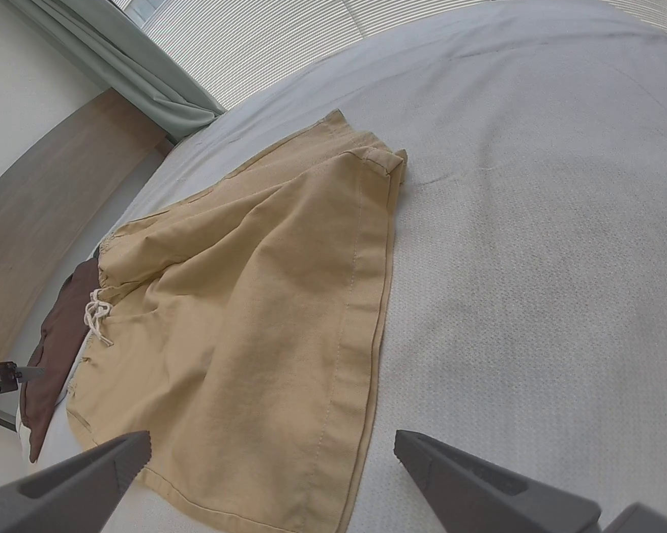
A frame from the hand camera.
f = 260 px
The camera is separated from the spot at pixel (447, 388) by 4.4 in.
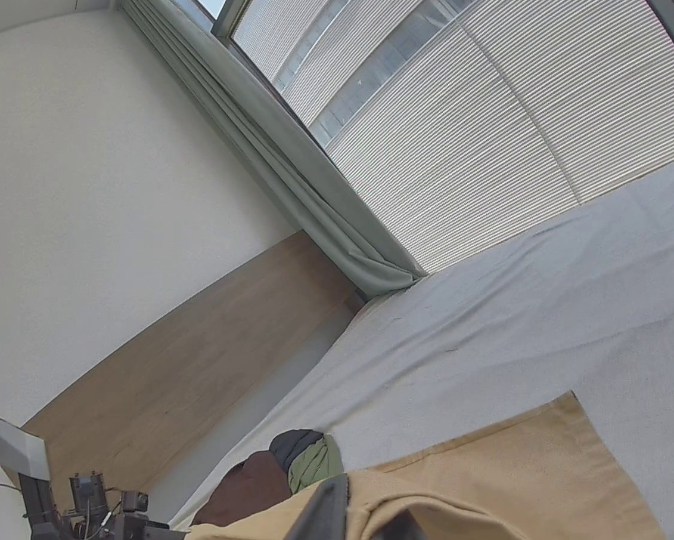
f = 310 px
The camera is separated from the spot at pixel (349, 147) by 52.2 in.
